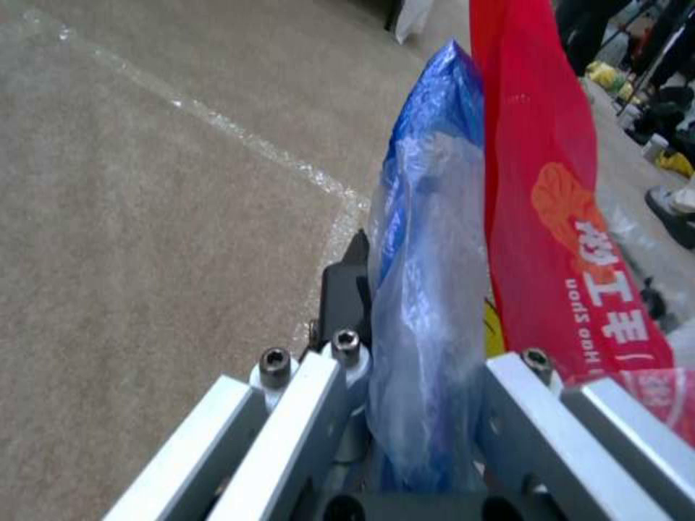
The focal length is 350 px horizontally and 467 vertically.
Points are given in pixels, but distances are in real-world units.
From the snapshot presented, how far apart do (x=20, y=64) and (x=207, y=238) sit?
43.0cm

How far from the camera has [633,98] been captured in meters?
2.396

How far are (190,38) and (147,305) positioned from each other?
2.089 ft

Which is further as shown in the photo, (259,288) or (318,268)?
(318,268)

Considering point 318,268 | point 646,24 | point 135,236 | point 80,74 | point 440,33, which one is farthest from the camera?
point 646,24

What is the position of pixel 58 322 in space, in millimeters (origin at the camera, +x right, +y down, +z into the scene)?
(-336, 54, 404)

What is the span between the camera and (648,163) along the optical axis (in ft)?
5.979

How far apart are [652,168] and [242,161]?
2.118 m

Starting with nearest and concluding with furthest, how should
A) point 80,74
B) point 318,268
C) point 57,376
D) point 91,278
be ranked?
point 57,376
point 91,278
point 318,268
point 80,74

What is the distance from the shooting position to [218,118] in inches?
28.66

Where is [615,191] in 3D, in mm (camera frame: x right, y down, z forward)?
(1062, -204, 1377)

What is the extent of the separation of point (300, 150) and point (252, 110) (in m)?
0.134

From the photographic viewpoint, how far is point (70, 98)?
61.0cm

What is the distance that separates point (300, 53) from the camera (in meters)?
1.055

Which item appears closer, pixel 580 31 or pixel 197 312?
pixel 197 312

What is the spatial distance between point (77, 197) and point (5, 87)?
0.761 ft

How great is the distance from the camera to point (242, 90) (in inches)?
32.33

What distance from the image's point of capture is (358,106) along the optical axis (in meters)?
0.996

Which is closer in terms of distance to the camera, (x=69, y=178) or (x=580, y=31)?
(x=69, y=178)

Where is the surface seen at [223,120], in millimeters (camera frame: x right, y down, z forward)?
(-258, -219, 731)

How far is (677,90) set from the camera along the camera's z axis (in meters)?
2.603

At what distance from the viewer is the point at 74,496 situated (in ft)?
1.071

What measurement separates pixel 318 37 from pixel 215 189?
74.3cm
